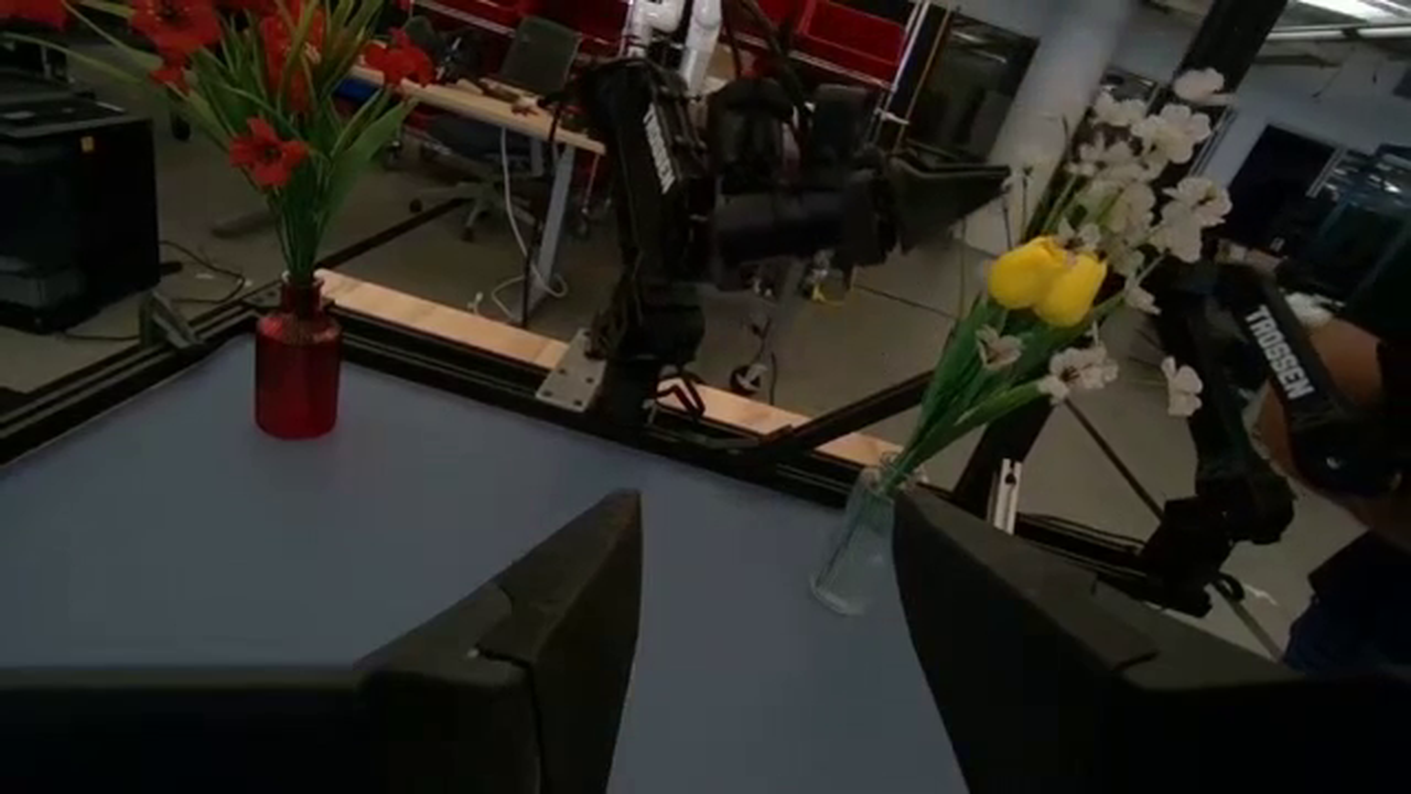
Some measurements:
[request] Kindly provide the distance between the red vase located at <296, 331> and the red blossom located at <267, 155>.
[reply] 197 mm
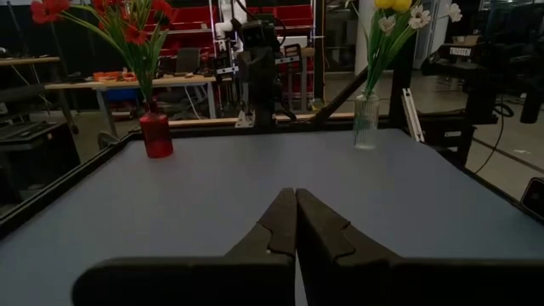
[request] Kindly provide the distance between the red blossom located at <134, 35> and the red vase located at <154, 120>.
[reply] 202 mm
